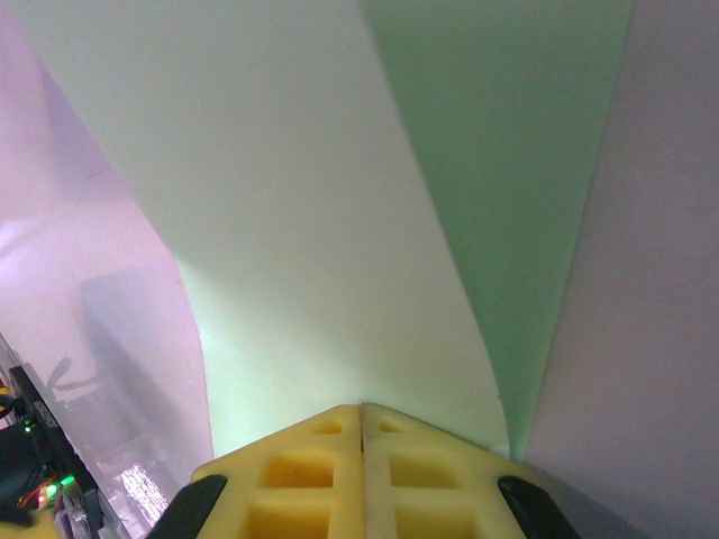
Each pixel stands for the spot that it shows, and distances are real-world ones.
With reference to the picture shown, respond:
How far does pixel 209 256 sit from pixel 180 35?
55mm

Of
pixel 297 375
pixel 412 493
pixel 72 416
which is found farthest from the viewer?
pixel 72 416

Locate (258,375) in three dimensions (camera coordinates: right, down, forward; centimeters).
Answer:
(-2.7, 2.9, 12.1)

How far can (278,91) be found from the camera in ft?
0.285

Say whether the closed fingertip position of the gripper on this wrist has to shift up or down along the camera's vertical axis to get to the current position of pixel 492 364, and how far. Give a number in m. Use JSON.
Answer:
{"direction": "up", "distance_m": 0.019}

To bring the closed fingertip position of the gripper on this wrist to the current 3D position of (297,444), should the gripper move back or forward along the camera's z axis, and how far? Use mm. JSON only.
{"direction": "back", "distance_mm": 21}

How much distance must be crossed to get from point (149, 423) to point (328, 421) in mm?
156

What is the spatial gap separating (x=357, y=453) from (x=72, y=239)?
197 mm

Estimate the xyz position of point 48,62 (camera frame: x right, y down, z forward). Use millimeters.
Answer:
(-117, -79, 166)

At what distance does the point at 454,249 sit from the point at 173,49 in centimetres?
8.7

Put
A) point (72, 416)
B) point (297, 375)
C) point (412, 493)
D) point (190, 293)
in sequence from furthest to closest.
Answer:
point (72, 416), point (190, 293), point (297, 375), point (412, 493)

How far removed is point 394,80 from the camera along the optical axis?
0.069 metres

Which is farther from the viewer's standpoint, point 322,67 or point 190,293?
point 190,293

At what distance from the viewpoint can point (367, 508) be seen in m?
0.057

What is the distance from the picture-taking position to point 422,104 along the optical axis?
2.62 inches

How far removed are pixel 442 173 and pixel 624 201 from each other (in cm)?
2.5

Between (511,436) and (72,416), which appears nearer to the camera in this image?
(511,436)

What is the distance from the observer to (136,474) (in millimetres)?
247

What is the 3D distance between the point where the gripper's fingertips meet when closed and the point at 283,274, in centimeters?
3.8

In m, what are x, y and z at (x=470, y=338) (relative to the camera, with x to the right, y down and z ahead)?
(0.018, 0.011, 0.072)

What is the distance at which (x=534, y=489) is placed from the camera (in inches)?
2.37

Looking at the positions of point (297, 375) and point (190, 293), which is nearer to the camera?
point (297, 375)

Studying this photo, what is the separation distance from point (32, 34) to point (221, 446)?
17.2cm

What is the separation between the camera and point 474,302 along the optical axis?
69 mm

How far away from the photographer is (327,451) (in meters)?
0.071

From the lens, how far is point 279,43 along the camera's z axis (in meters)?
0.083

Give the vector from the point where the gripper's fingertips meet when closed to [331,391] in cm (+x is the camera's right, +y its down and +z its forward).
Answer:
(-0.7, -0.6, 0.7)
